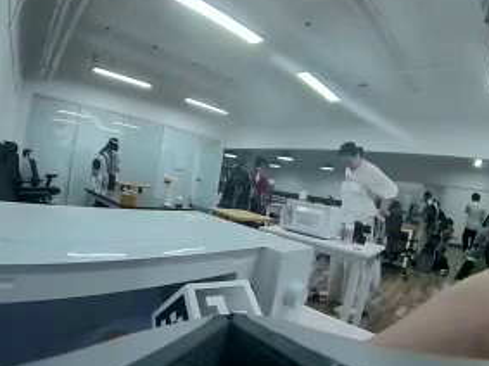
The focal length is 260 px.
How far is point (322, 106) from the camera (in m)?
5.489
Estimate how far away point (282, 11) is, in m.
3.152
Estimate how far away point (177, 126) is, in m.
5.299
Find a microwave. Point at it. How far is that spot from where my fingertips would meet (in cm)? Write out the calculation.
Where the fingertips would meet: pixel (241, 311), depth ≈ 11.0 cm
Microwave: pixel (320, 221), depth ≈ 186.7 cm
Forward = object depth - fingertip depth = 186.7 - 11.0 = 175.7 cm
Right of the fingertips ≈ 71.0 cm
Down from the fingertips ≈ 17.1 cm
Total distance = sqrt(forward^2 + right^2 + down^2) = sqrt(175.7^2 + 71.0^2 + 17.1^2) = 190.3 cm
